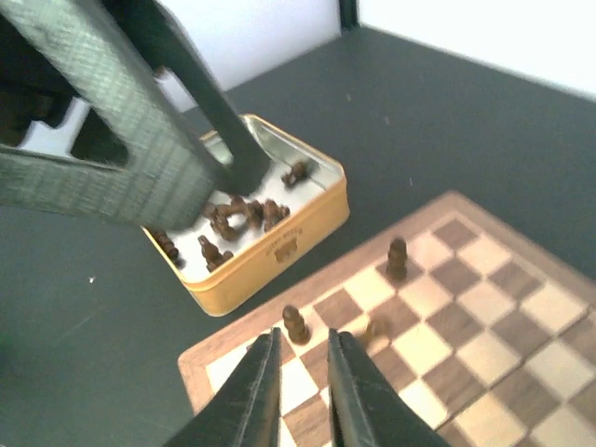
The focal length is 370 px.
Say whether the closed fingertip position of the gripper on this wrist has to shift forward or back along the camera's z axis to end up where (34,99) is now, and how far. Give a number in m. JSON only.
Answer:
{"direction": "forward", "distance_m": 0.021}

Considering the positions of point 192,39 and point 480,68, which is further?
point 192,39

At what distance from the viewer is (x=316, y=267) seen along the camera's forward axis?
347mm

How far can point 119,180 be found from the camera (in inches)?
2.70

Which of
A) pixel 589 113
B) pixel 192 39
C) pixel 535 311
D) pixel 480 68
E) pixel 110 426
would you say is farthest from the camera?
pixel 192 39

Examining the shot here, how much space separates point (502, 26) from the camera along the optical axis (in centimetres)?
51.1

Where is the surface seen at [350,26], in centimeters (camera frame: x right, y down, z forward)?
(11.6, -40.8, 74.6)

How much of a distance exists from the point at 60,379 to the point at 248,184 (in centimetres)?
30.6

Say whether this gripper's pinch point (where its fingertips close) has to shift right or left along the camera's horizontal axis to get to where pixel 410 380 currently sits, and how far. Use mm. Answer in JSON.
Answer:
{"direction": "right", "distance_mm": 75}

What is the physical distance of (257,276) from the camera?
33.2 cm

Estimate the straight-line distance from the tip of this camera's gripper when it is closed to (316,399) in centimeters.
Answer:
17.4

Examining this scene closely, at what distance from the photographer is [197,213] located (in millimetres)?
72

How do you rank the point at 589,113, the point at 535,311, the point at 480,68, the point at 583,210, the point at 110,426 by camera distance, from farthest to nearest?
the point at 480,68 → the point at 589,113 → the point at 583,210 → the point at 110,426 → the point at 535,311

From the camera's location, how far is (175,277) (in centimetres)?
37.3

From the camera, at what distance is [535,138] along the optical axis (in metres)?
0.409

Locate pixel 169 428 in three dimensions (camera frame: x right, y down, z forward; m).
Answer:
(-0.094, 0.155, 0.274)

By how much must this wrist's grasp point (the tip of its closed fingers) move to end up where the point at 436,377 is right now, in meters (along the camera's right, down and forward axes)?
(0.092, 0.068, 0.145)

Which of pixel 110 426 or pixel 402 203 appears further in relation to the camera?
pixel 402 203

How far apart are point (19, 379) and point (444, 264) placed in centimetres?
38.9

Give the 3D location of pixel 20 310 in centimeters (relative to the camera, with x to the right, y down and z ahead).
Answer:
(-29.0, 9.1, 38.2)

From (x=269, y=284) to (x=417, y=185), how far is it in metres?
0.191

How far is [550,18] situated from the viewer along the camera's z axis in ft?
1.499

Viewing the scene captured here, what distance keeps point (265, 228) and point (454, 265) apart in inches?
7.12

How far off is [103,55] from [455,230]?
30.9cm

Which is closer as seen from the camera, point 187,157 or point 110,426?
point 187,157

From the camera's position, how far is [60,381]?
31.8cm

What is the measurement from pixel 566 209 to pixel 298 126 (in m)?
0.329
